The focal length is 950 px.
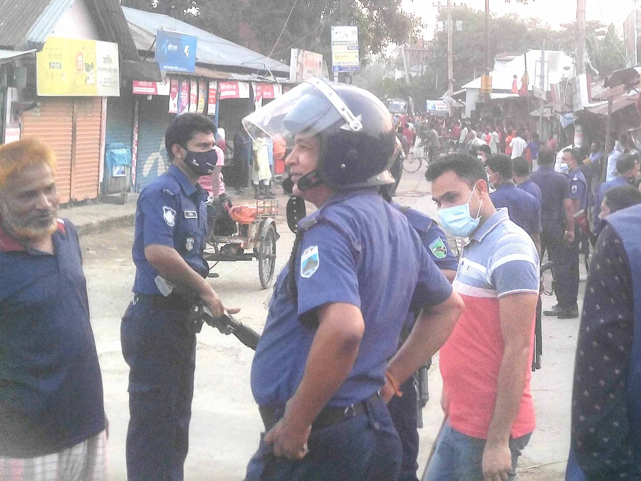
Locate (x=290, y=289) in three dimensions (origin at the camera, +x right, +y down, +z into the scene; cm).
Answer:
(-7, 12, 235)

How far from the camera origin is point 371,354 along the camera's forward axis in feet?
7.82

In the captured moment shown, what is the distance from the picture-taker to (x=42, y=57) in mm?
15275

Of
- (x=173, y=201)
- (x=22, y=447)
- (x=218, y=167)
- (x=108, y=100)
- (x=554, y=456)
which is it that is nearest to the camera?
(x=22, y=447)

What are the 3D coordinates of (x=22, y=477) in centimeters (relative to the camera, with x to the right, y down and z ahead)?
(-92, 73, 297)

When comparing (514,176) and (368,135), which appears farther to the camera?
(514,176)

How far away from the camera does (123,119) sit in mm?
19976

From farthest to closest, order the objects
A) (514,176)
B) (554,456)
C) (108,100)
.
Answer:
(108,100)
(514,176)
(554,456)

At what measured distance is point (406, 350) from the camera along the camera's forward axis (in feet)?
8.81

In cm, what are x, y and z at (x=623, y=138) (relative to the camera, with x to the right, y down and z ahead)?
(515, -173, 1592)

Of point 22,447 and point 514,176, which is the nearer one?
point 22,447

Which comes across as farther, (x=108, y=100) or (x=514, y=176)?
(x=108, y=100)

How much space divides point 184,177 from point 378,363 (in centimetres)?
246

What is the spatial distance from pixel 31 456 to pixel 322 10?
31900mm

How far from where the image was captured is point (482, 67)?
219 ft

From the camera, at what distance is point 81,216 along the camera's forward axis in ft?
51.7

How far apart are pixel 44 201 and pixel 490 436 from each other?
1.66 metres

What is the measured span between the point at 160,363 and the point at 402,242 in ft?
7.05

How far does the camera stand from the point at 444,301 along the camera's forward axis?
8.85 ft

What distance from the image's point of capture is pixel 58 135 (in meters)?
16.8

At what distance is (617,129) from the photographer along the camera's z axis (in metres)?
22.0

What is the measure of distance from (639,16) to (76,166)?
10006mm

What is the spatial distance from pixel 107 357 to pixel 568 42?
2815 inches
